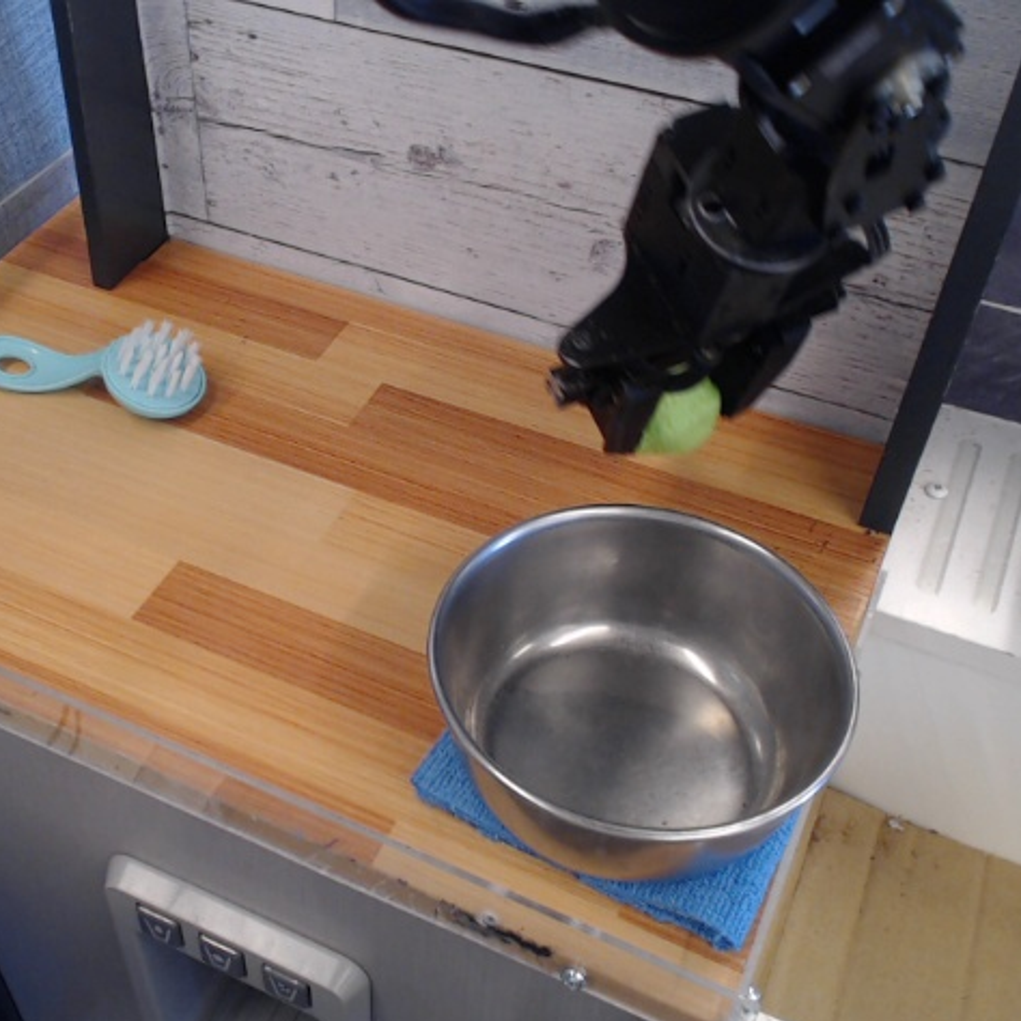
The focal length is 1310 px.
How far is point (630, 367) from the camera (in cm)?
39.7
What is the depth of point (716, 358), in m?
0.449
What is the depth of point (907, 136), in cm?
30.2
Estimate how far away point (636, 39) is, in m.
0.238
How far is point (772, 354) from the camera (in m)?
0.414
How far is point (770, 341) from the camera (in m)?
0.412
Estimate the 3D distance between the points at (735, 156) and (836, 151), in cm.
2.7
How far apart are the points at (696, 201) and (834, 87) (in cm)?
7.9
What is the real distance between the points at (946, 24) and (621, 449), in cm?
18.6
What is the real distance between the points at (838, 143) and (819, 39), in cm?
6.1
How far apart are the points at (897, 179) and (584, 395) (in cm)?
11.4
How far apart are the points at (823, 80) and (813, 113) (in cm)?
1.3
